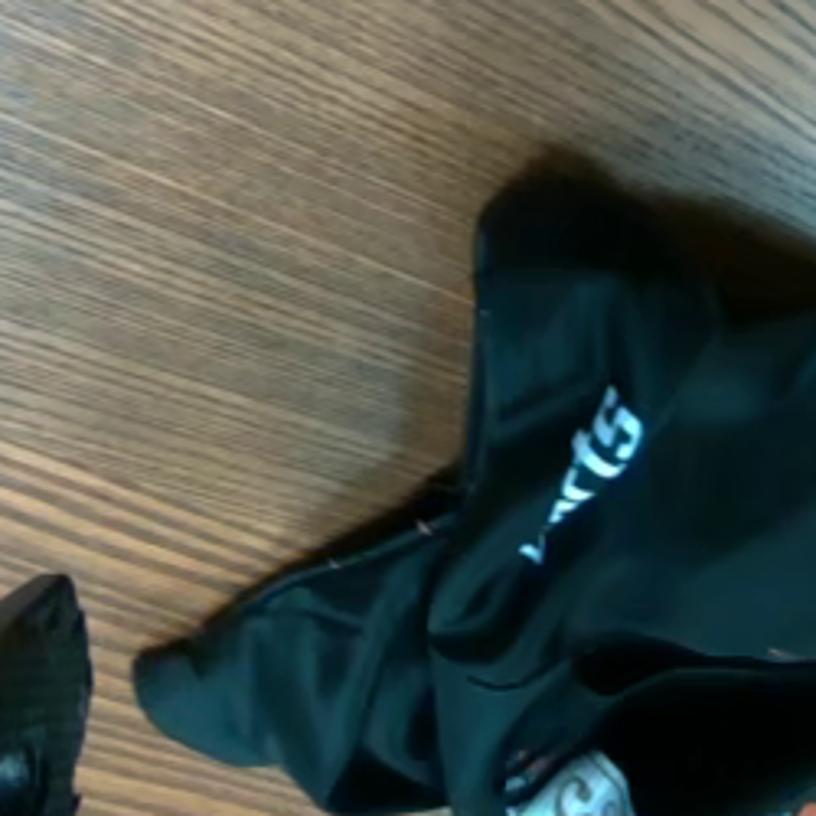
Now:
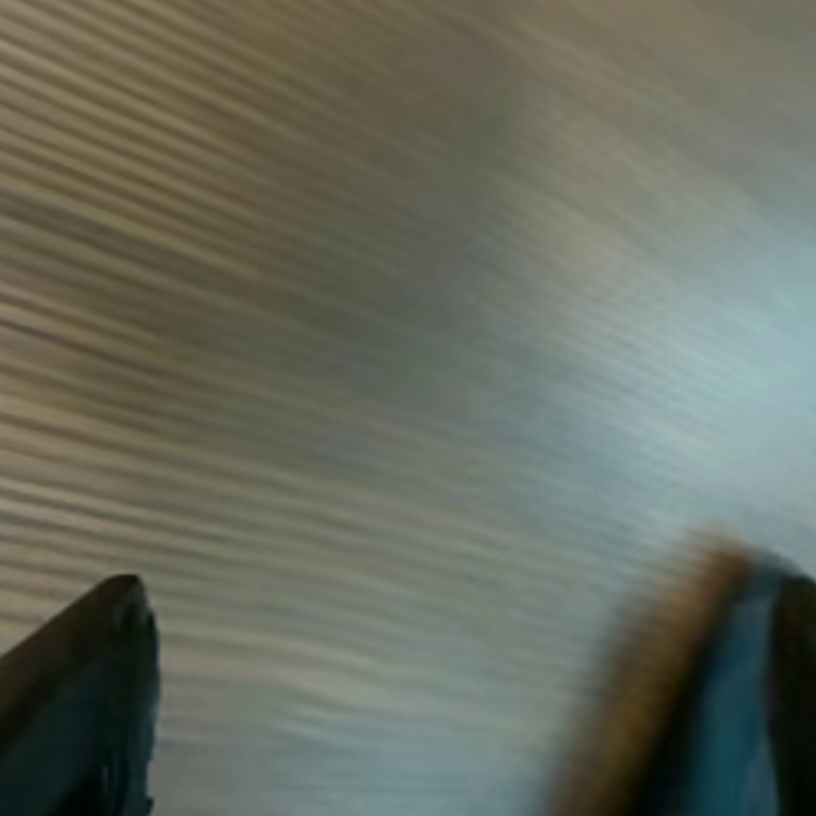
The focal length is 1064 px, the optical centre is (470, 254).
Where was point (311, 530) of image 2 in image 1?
out of view
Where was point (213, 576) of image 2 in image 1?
out of view
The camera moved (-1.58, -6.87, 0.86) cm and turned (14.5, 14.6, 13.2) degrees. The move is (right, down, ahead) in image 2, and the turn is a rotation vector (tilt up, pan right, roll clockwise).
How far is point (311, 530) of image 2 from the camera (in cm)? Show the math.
Match in image 1: out of view, so can't triangulate
Estimated depth ≈ 14.6 cm
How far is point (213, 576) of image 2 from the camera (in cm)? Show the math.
Match in image 1: out of view, so can't triangulate
Estimated depth ≈ 14.1 cm
